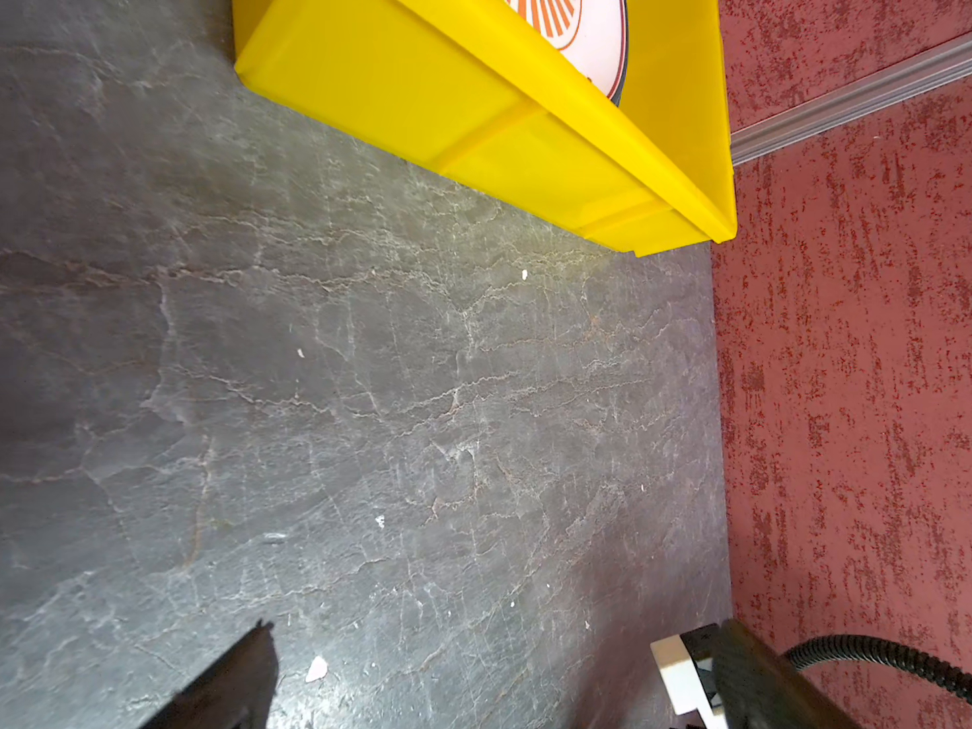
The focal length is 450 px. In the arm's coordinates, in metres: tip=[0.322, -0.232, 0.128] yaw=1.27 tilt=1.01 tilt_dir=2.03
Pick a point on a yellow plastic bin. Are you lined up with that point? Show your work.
Yellow plastic bin: at (484, 131)
Spot straight below the gripper: (265, 568)
Error right in the picture ≈ 0.062 m
Error up in the picture ≈ 0.178 m
Picture right, in the arm's axes = (cos(yaw), sin(yaw)) = (cos(1.27), sin(1.27)) = (0.296, 0.955)
Picture up, in the arm's axes = (-sin(yaw), cos(yaw)) = (-0.955, 0.296)
Move = error right × picture right + error up × picture up = 0.062 × (0.296, 0.955) + 0.178 × (-0.955, 0.296) = (-0.152, 0.112) m
Target = tip + move = (0.322, -0.232) + (-0.152, 0.112) = (0.170, -0.120) m
Distance to move = √((-0.152)² + 0.112²) = 0.189 m
Lined up (within 0.02 m)? 0.189 ≥ 0.02, so no
